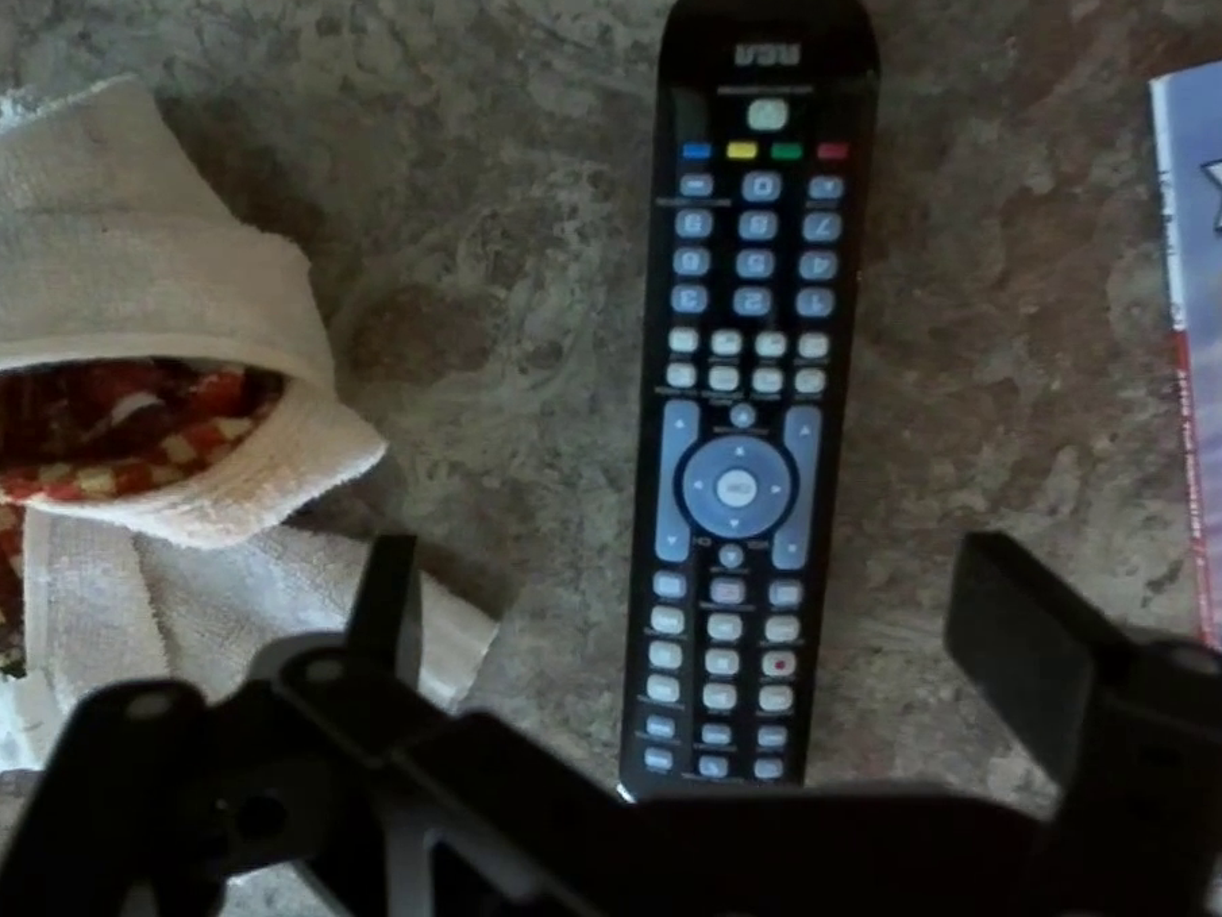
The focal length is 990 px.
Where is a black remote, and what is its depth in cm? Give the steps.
Position in the image: (748, 335)
Opposite edges: (640, 381), (847, 395)
Size in the image = sqrt((847 - 640)**2 + (395 - 381)**2) = 207 px
Actual size ~ 4.5 cm
Depth = focal length * actual size / size in the image = 990 * 4.5 / 207 = 21.5 cm
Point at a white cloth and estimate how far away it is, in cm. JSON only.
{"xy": [96, 269], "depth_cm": 19.9}
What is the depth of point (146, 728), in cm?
10.2
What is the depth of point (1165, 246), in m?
0.228
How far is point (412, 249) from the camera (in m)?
0.258
